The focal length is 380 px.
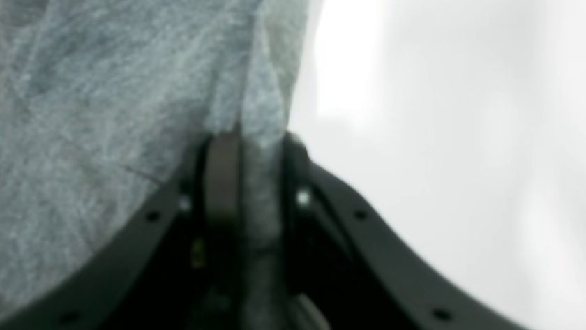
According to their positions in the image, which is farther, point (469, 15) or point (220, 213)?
point (469, 15)

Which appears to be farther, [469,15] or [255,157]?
[469,15]

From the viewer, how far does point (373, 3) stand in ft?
0.497

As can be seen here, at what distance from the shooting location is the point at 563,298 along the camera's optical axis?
0.382 feet

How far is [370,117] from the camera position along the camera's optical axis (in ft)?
0.466

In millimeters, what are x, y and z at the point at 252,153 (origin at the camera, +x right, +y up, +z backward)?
(-11, 3, -102)

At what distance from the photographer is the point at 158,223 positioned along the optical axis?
0.077m

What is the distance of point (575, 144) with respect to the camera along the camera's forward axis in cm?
12.5

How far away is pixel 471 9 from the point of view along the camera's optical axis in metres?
0.141

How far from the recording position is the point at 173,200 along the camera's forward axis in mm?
84

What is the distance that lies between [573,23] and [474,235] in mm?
75

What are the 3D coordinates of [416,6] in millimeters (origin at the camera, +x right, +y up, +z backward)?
(44, 58, -147)

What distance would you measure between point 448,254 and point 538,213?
2.9cm

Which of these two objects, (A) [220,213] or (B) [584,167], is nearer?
(A) [220,213]

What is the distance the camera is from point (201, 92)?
0.121 m

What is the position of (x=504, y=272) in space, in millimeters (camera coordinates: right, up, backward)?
(64, -33, -121)

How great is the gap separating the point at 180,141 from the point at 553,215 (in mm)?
116

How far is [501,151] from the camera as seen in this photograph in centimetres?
12.9

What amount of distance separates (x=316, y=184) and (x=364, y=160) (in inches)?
2.05

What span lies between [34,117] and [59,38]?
0.102 ft

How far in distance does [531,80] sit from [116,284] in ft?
0.446
